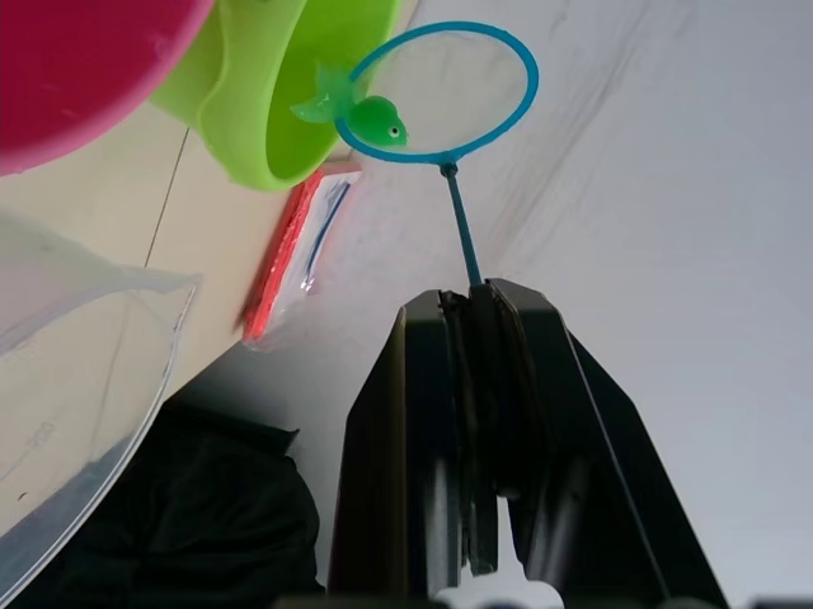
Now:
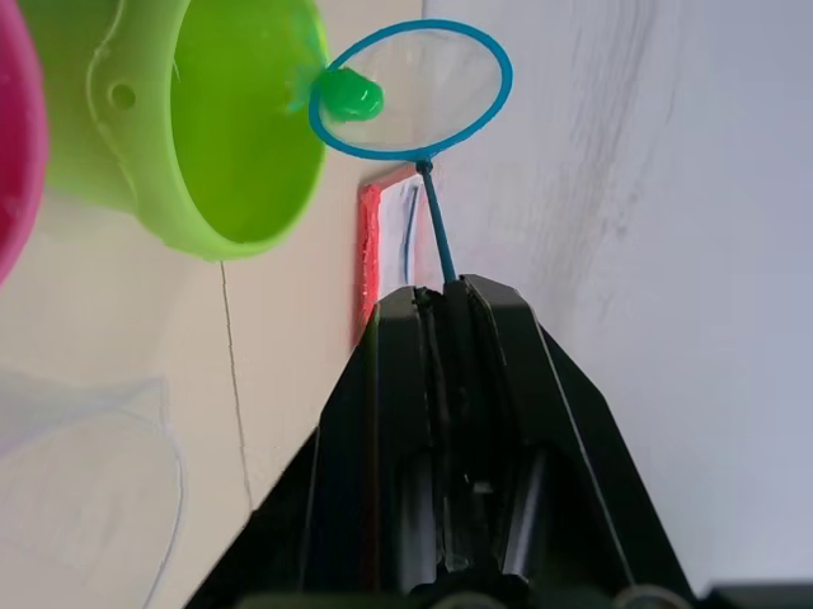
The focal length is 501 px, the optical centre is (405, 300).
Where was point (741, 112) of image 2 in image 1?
[637, 214]
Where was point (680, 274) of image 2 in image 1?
hidden
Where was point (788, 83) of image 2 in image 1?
[676, 204]
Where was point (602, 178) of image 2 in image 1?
[513, 228]
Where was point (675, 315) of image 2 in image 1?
hidden
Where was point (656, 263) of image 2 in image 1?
hidden
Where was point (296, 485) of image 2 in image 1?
on the gripper
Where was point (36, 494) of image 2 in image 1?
out of view
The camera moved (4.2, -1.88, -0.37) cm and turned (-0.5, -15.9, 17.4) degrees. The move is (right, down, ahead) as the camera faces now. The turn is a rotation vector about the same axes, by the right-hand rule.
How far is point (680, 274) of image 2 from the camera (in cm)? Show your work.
Match in image 1: hidden, so can't triangulate
Depth ~ 61.8 cm
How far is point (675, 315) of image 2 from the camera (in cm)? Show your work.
Match in image 1: hidden, so can't triangulate
Depth ~ 64.1 cm
